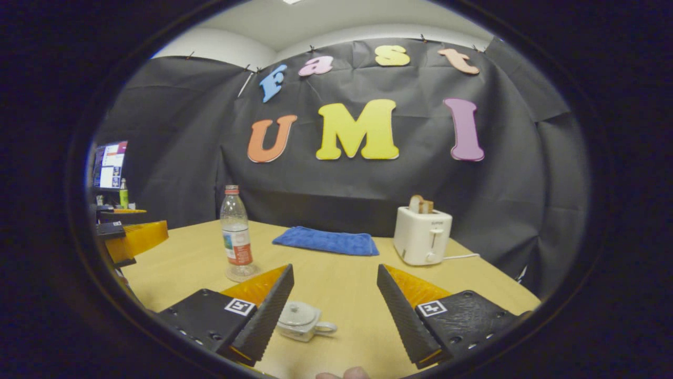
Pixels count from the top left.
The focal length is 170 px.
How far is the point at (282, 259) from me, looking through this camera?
Its depth is about 16.9 in.
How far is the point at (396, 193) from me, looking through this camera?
Its depth is about 24.0 in.
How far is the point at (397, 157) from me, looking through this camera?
Its depth is about 23.8 in.
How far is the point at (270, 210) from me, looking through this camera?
Its depth is about 31.2 in.
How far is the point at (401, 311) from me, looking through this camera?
Its depth is about 2.8 in.
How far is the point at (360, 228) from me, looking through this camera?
Its depth is about 26.7 in.
